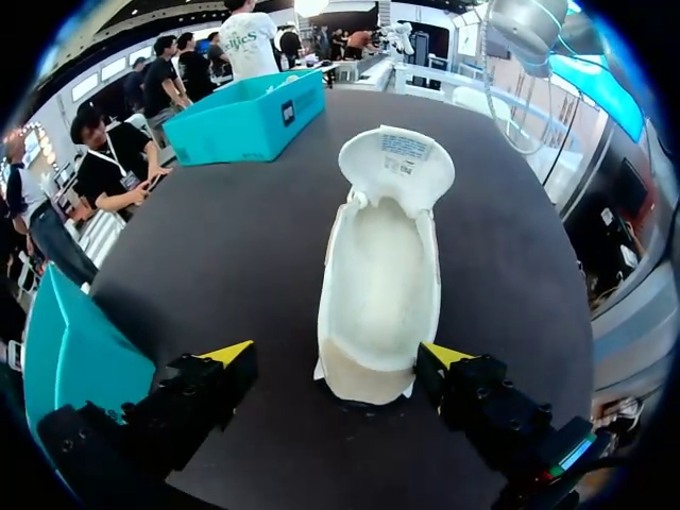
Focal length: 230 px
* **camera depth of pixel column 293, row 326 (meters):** 0.23
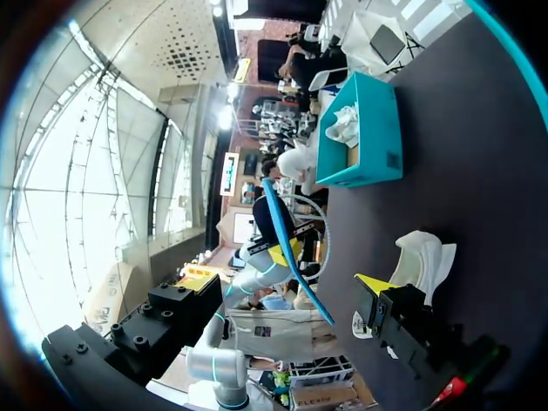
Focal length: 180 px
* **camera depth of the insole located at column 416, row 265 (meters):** 0.23
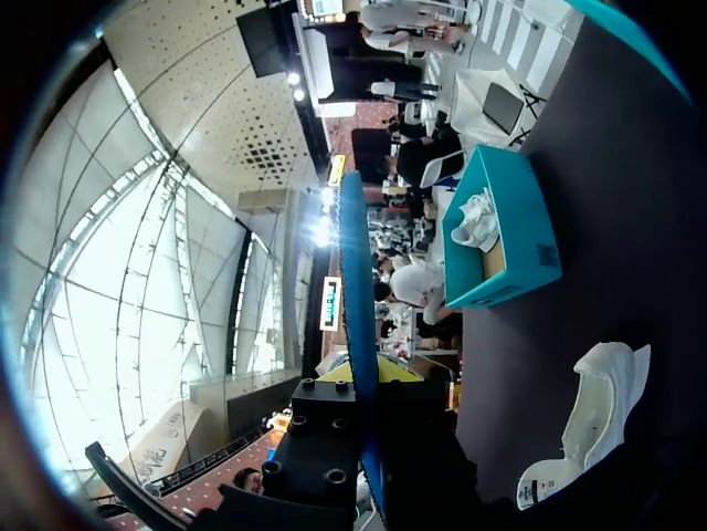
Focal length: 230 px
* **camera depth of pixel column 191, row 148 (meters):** 3.82
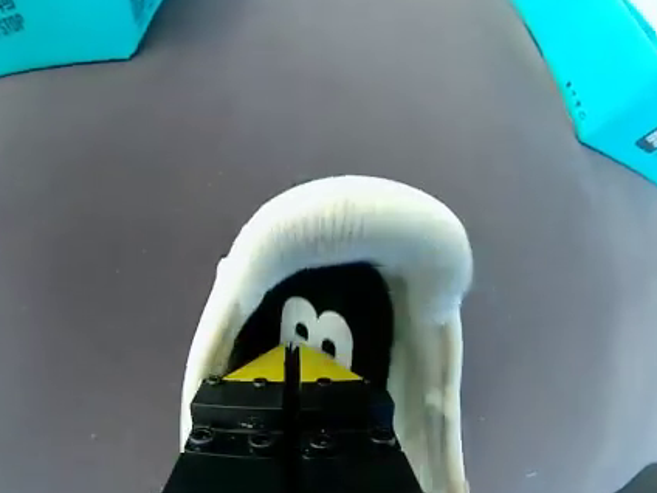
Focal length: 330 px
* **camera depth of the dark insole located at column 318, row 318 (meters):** 0.12
